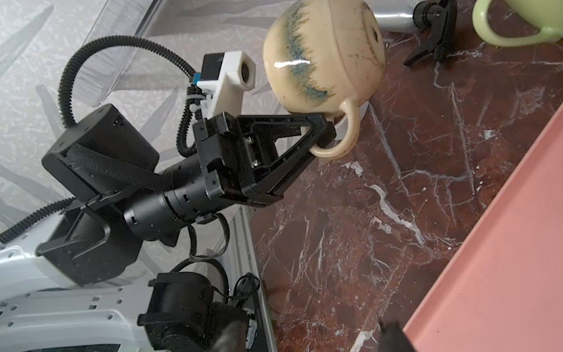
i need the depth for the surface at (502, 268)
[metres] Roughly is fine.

Depth: 0.23 m.

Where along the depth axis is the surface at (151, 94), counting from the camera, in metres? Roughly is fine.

Depth: 0.65 m.

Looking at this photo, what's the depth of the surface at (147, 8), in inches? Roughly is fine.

The camera is 20 in from the surface at (147, 8).

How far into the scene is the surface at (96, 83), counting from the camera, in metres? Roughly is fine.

Maybe 0.58 m.

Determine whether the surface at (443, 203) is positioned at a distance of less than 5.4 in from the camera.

no

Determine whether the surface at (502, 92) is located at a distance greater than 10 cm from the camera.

yes

